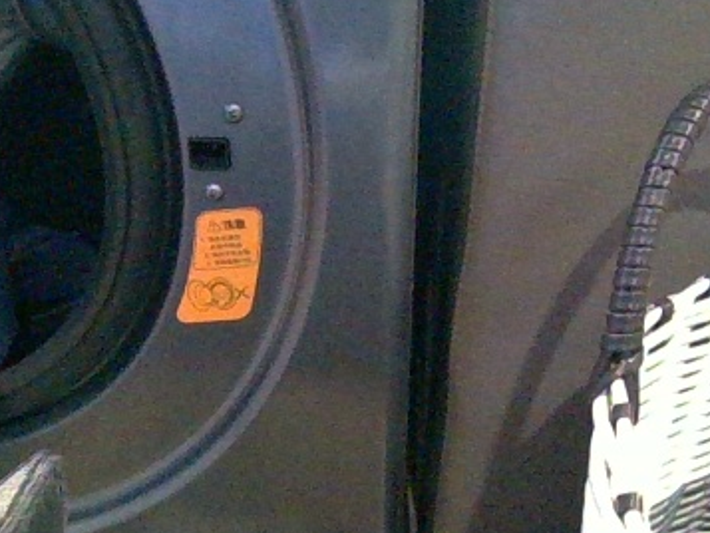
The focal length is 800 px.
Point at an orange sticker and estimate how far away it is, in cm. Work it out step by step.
Position in the image: (219, 295)
Edge pixels: (191, 259), (257, 274)
Span in the image = sqrt((257 - 191)**2 + (274 - 259)**2) = 68 px
Actual span ~ 3.2 cm
Depth = focal length * actual span / span in the image = 800 * 3.2 / 68 = 37.6 cm
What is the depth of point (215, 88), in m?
0.328
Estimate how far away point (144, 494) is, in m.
0.459
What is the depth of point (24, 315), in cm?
45.1
